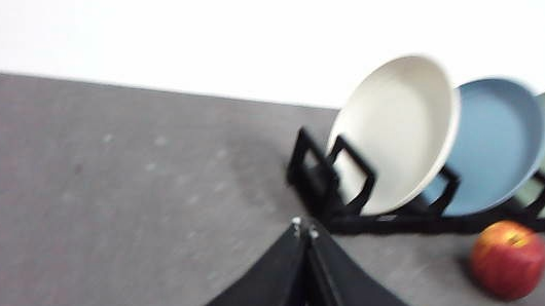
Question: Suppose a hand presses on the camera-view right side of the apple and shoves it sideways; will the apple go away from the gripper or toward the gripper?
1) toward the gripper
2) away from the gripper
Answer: 1

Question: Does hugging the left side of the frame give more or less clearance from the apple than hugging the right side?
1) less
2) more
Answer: 2

